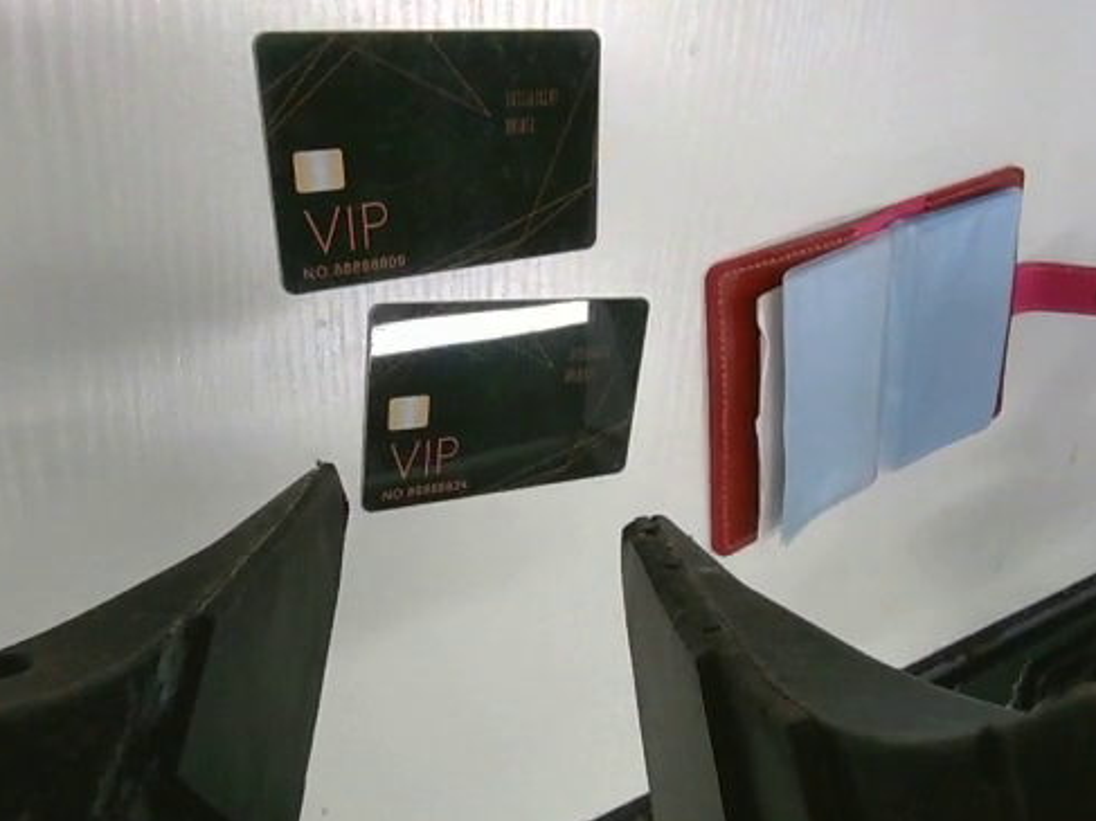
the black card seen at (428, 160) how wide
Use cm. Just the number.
5.3

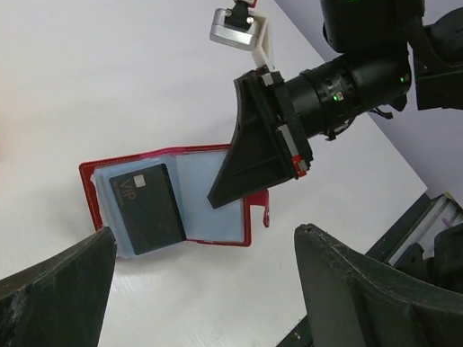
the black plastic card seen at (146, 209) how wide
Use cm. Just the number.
5.2

